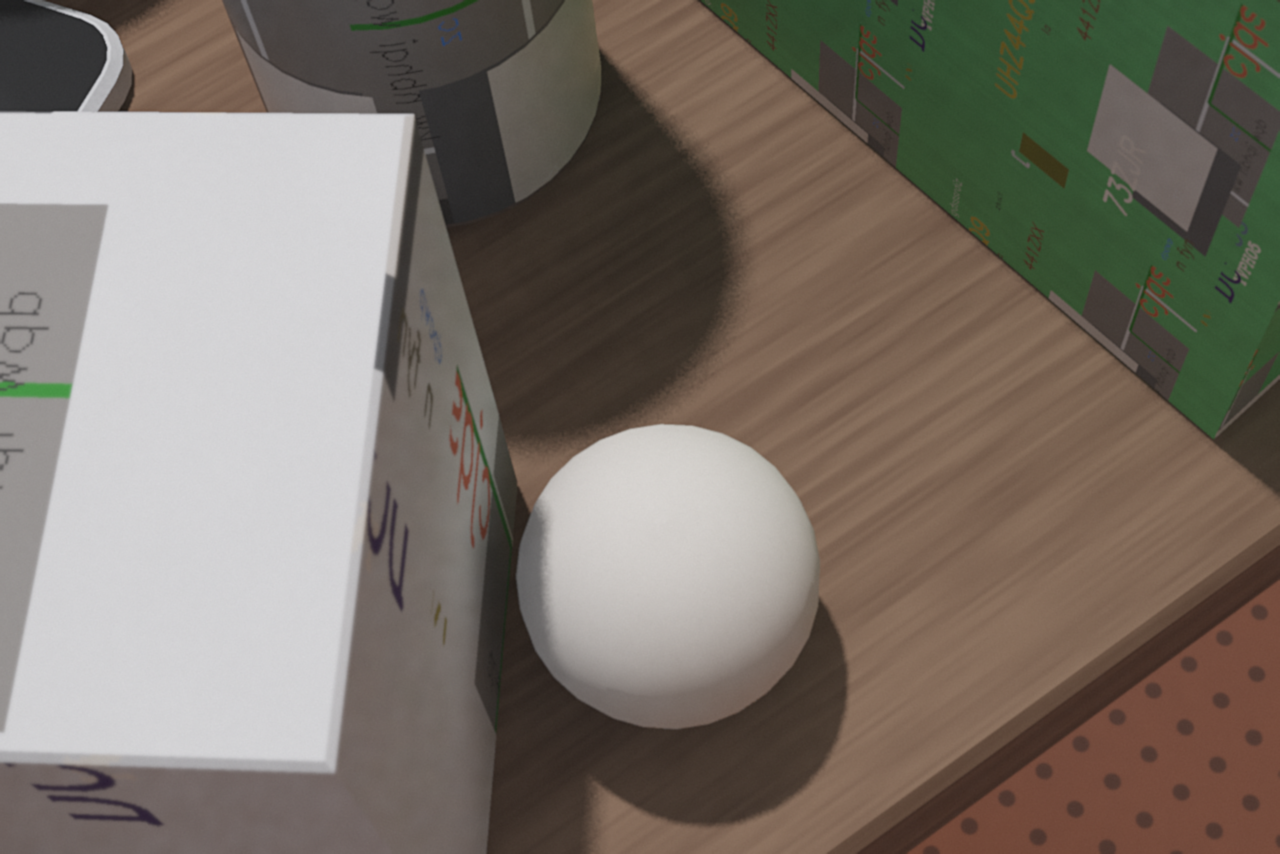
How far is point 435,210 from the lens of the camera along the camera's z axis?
215 mm

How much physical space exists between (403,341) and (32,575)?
0.141 ft

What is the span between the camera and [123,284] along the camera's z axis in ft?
0.636

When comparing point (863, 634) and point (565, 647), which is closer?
point (565, 647)

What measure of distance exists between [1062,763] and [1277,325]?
78.8 centimetres

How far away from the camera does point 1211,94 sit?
8.98 inches

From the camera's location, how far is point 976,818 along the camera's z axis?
99.9 cm

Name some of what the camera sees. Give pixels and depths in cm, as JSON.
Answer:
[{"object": "ball", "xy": [668, 576], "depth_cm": 23.7}]

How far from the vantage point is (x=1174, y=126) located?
238mm

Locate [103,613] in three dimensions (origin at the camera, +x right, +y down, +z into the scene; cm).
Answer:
(-4.9, 1.7, 17.9)

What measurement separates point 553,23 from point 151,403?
10.9cm

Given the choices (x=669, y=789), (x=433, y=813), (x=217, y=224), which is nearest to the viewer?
(x=217, y=224)

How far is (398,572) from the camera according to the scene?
198 millimetres

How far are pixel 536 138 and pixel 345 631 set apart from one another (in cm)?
13.0

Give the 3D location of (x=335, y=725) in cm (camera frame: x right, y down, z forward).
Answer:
(-2.7, 2.6, 17.3)

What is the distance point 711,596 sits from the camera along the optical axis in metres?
0.237

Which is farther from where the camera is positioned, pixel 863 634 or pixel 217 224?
pixel 863 634

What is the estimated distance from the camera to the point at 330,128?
20.1cm
